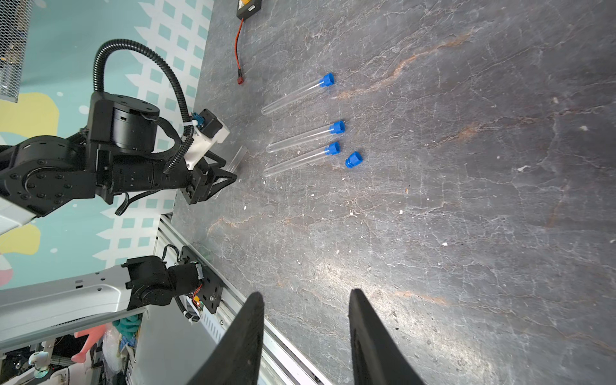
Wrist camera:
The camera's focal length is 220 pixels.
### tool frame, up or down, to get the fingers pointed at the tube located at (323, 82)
Up.

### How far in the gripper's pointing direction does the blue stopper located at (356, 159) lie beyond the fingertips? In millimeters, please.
214 mm.

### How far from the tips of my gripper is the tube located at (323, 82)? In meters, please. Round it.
0.32 m.

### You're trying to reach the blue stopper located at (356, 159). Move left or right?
Right.

